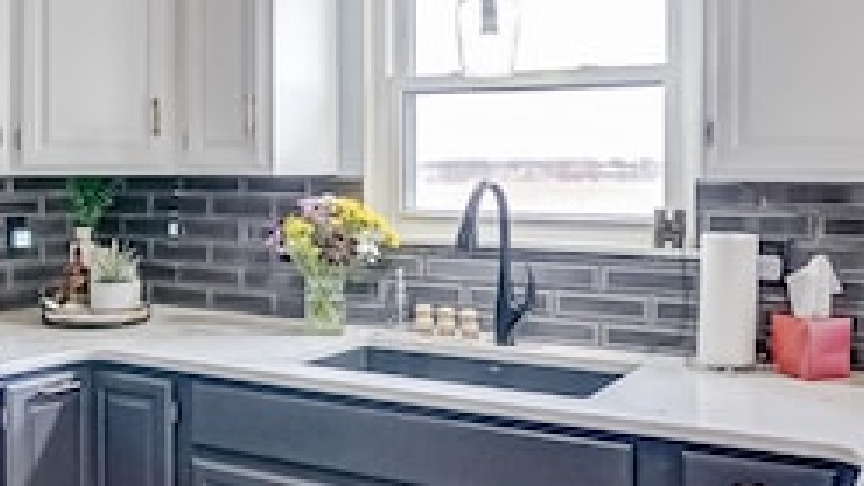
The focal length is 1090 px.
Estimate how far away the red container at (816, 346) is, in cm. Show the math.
Endpoints: (769, 346), (851, 346)
Physical size ≈ 17.5 cm
Apparent size = 851 − 769 = 82 px
Depth = focal length × physical size / apparent size = 1090 × 17.5 / 82 = 232.6 cm
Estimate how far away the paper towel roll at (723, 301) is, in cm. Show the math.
Endpoints: (729, 232), (725, 370)
Physical size ≈ 30.2 cm
Apparent size = √((729 − 725)² + (370 − 232)²) = 138 px
Depth = focal length × physical size / apparent size = 1090 × 30.2 / 138 = 238.5 cm
